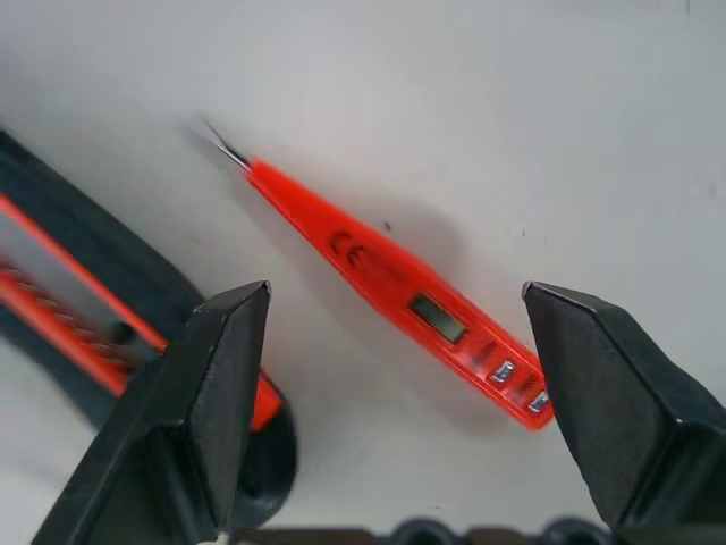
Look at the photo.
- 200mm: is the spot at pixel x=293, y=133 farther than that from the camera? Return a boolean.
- False
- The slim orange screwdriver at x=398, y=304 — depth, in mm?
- 110mm
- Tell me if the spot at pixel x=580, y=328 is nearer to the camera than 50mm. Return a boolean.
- False
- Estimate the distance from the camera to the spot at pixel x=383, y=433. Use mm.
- 124mm
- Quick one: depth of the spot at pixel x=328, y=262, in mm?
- 114mm
